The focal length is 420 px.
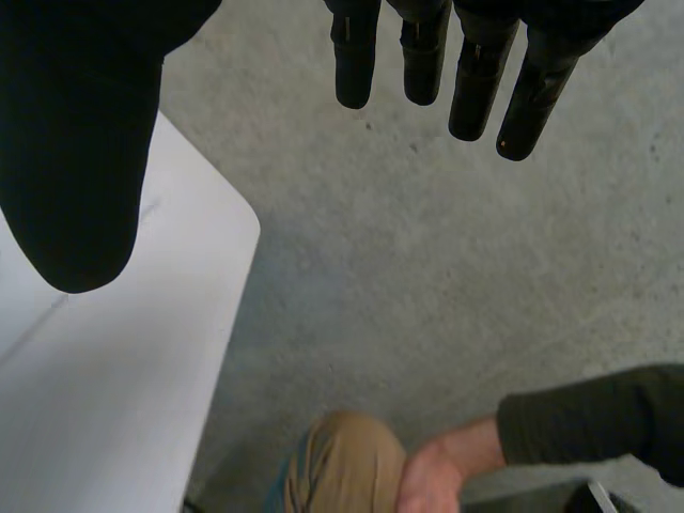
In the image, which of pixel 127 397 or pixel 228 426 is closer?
pixel 127 397

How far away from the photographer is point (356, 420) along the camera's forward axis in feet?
1.814

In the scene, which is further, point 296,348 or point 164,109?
point 296,348

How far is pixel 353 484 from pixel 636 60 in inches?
26.05

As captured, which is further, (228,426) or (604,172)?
(228,426)

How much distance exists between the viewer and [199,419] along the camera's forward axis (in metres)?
0.311

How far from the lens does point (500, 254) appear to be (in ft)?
2.291

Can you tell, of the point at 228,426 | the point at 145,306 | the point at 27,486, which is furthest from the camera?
the point at 228,426

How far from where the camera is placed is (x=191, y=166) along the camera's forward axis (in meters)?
0.563

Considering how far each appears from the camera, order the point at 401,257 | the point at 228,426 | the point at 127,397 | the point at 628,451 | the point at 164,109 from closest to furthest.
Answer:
the point at 127,397
the point at 628,451
the point at 164,109
the point at 401,257
the point at 228,426

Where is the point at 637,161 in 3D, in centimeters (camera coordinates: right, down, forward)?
(45.1, -13.7, 62.8)

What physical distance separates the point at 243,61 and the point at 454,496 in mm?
600

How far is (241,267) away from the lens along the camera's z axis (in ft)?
1.649

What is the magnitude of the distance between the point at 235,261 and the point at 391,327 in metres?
0.364

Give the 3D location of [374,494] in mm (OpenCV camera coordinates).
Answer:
(43, 283, 491)

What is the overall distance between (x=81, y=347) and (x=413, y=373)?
25.86 inches

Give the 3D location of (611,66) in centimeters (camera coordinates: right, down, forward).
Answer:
(37.0, -25.2, 56.4)

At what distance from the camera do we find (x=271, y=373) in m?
0.809

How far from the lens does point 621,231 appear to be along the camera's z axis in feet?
2.235

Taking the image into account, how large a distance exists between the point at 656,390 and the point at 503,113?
38.7 centimetres

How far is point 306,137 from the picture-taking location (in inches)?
23.58

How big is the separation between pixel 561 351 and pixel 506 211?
33.1cm

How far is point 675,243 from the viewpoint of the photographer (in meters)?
0.692
